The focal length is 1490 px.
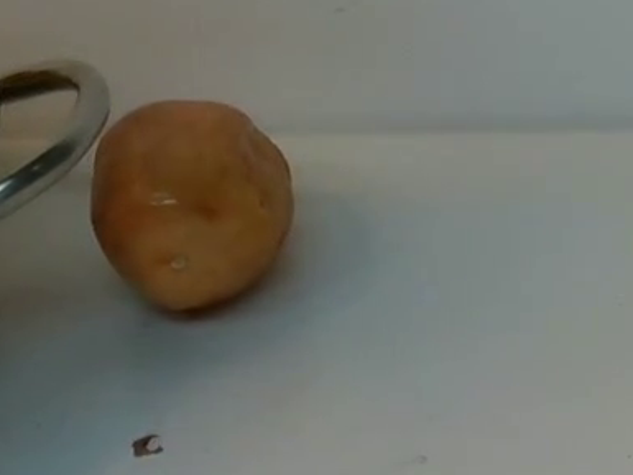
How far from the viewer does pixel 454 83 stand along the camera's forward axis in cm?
59.5

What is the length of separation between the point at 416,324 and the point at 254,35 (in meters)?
0.176

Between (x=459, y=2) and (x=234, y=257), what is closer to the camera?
(x=234, y=257)

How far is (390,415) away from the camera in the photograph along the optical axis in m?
0.439

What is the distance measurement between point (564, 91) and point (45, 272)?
8.07 inches

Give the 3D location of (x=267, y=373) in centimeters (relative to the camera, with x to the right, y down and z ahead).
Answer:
(-1.5, 4.2, 46.8)

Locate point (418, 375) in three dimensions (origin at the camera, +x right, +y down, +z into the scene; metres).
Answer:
(0.030, 0.042, 0.454)

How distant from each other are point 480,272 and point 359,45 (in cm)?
13.5

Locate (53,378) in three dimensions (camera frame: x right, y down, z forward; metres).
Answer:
(-0.080, 0.044, 0.486)

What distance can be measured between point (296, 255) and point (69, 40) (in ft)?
0.514

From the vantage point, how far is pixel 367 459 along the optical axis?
1.382 feet

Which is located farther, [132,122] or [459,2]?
[459,2]

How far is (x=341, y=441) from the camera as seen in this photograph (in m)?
0.431

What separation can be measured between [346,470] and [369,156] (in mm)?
200

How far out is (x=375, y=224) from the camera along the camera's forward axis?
54.2 centimetres

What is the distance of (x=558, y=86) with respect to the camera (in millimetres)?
584

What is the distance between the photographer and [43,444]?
0.455 m

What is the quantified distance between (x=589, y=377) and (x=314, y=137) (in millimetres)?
214

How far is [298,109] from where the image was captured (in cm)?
62.0

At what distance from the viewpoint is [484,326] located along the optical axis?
0.472m
